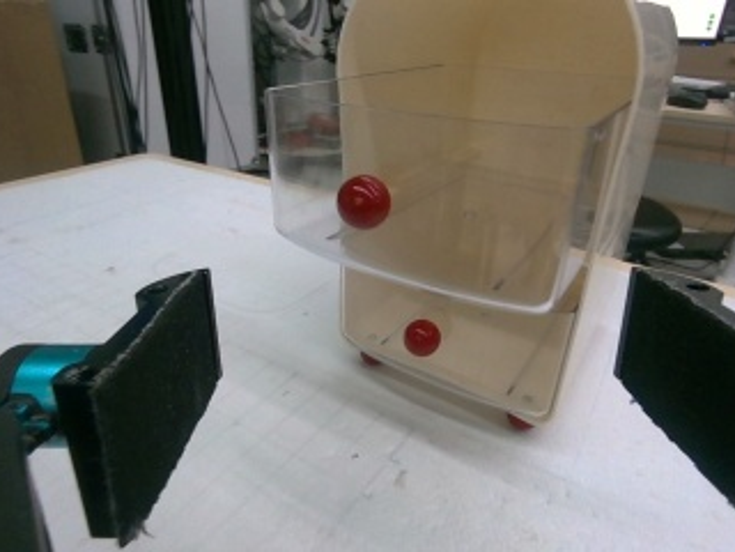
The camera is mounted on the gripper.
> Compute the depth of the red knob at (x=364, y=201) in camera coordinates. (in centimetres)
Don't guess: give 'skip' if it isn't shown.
15.8 centimetres
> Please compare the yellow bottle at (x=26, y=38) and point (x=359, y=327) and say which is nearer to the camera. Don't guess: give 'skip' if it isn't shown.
skip
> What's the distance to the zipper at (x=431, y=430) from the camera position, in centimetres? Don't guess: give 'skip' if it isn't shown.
skip
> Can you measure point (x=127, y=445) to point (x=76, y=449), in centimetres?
0.6 centimetres
